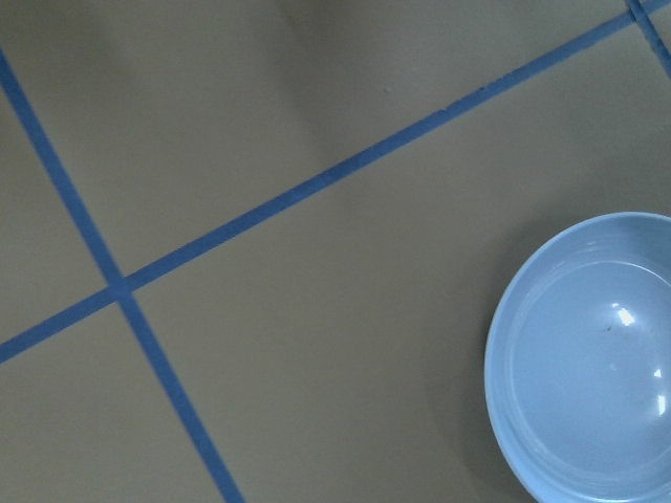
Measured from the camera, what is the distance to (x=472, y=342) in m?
0.319

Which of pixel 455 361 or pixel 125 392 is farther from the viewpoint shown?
pixel 455 361

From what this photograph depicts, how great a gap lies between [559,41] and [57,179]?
0.343 meters

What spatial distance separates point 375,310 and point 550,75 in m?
0.204

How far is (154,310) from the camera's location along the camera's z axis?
11.61 inches

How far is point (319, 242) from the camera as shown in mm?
310

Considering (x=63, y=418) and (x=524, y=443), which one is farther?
(x=524, y=443)

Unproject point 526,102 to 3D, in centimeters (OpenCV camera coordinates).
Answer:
(13.1, -10.4, 33.4)

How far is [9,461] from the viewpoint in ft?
0.916

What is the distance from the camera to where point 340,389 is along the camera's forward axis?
0.305 metres

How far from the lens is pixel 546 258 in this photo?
312mm

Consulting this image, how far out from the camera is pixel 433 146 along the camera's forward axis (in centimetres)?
32.3

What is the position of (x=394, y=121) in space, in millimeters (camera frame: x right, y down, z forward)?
(39, -88, 321)

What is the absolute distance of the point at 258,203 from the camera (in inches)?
12.06

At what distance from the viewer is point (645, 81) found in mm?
345

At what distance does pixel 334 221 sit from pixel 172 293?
110 millimetres

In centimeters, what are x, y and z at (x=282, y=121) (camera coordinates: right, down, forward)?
(-3.4, -8.5, 31.2)

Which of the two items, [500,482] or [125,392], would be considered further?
[500,482]

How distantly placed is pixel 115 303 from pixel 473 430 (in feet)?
0.778

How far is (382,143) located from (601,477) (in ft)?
0.855
